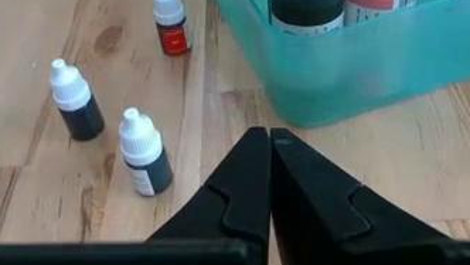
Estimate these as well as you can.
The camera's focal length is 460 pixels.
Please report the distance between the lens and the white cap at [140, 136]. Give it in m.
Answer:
0.196 metres
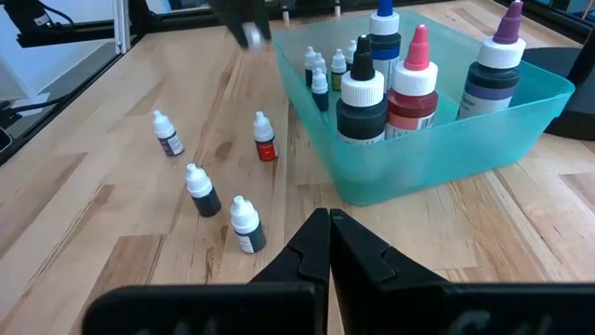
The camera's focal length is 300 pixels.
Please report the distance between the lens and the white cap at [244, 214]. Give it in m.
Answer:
0.196 metres
